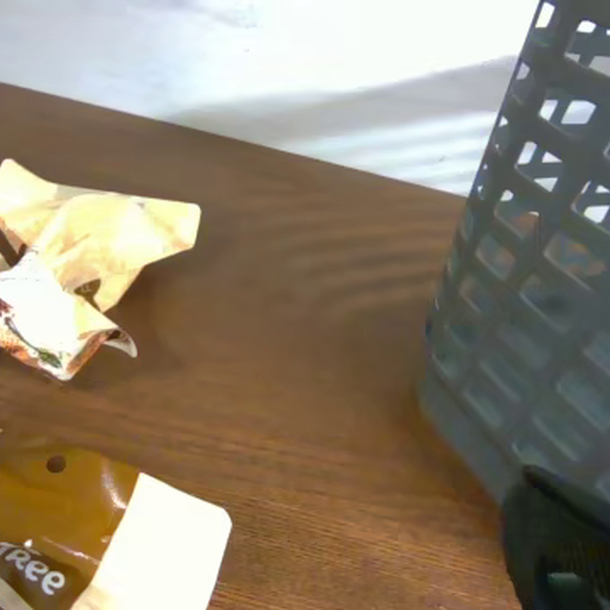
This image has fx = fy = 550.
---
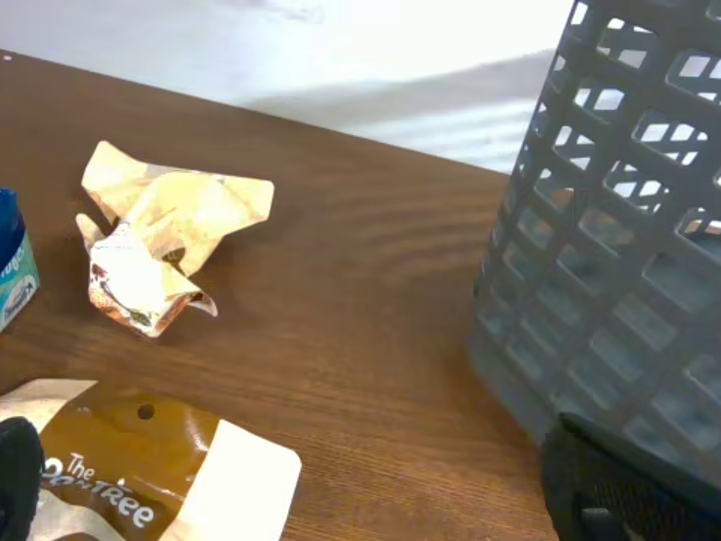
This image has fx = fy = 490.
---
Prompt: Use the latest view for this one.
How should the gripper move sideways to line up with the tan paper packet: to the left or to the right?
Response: left

